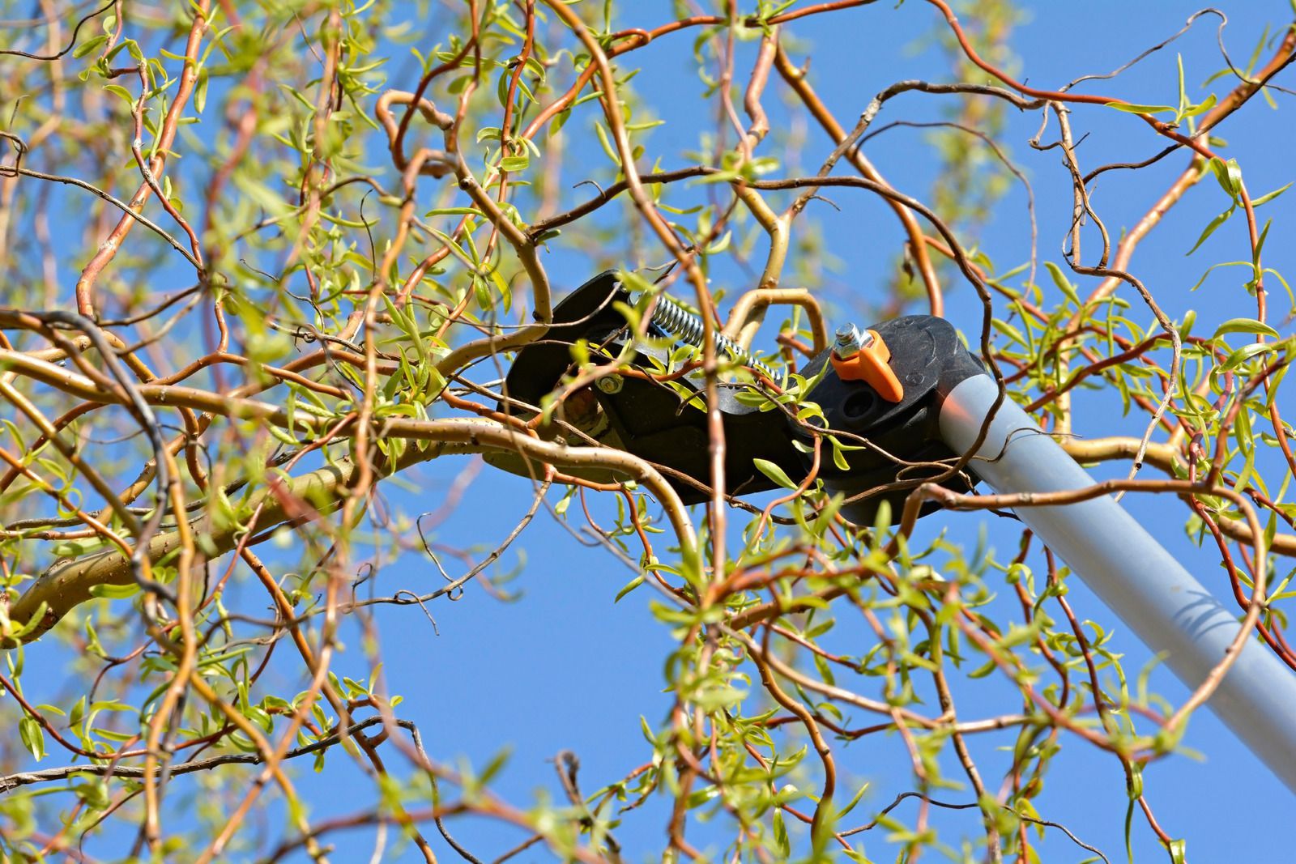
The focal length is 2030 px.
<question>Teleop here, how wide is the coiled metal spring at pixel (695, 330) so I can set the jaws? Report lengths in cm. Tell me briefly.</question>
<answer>My estimate is 1.5 cm.</answer>
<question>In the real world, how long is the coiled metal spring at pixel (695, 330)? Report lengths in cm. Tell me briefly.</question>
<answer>Probably 8.9 cm.</answer>
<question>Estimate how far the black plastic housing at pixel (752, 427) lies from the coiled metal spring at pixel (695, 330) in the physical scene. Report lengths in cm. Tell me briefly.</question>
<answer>Around 6.5 cm.</answer>
